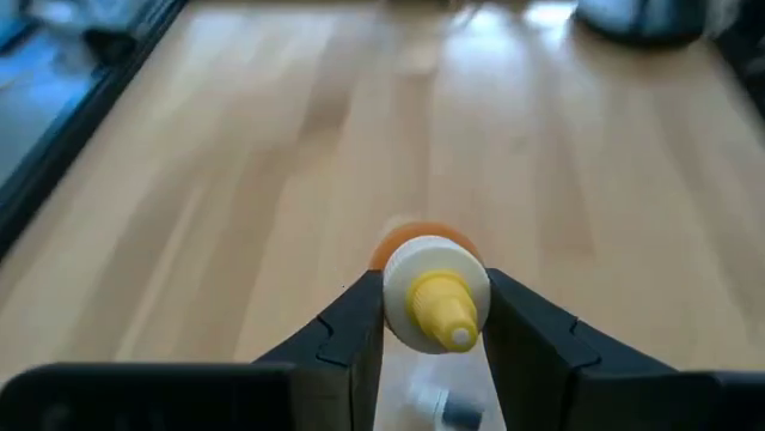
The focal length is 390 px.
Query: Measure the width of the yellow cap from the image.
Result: 1.3 cm
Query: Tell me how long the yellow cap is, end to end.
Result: 2.0 cm
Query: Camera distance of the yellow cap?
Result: 8.4 cm
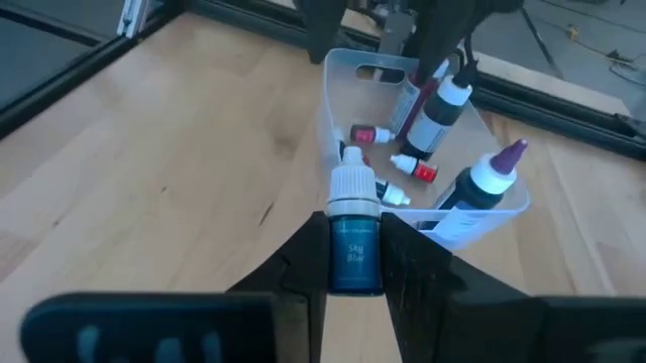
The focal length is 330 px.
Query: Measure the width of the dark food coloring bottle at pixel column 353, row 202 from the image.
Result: 1.5 cm
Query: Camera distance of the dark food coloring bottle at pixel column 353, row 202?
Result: 9.9 cm
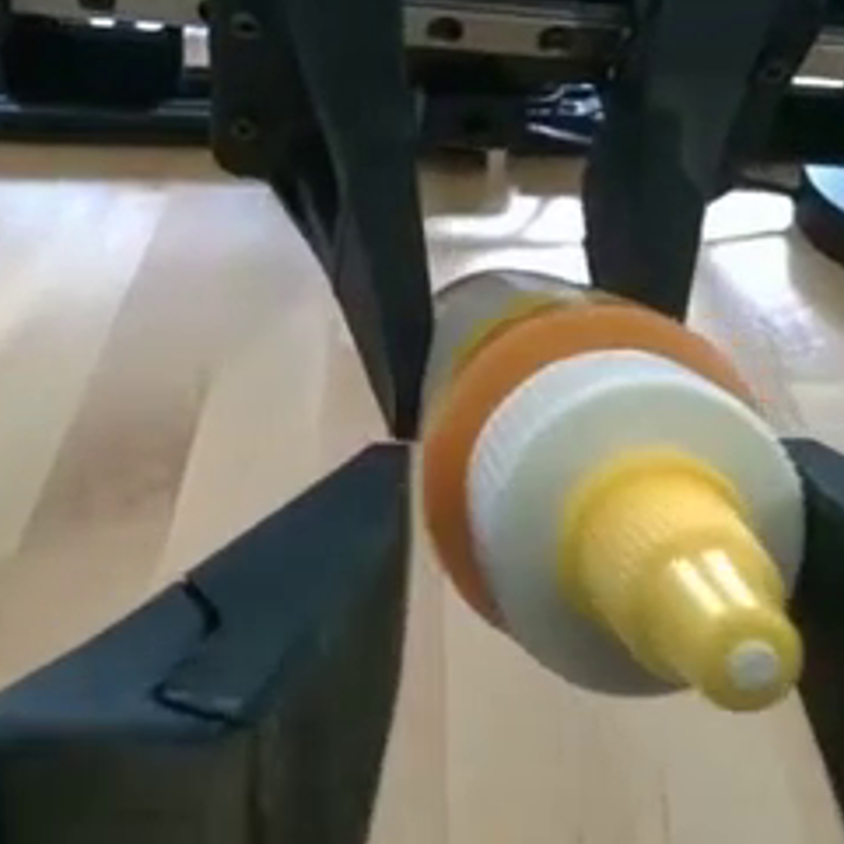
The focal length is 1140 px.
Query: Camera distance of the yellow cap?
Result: 7.8 cm
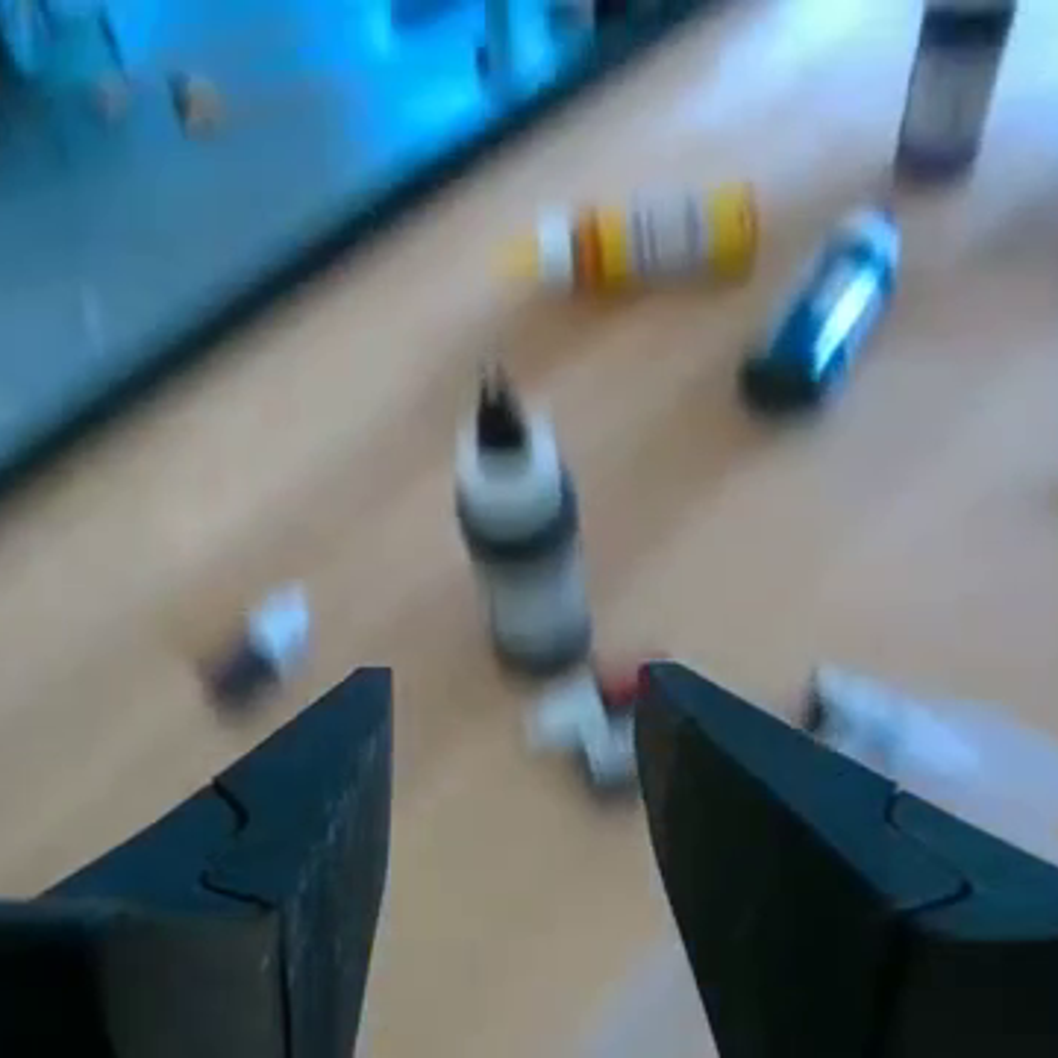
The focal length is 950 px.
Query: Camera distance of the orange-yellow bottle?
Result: 42.3 cm
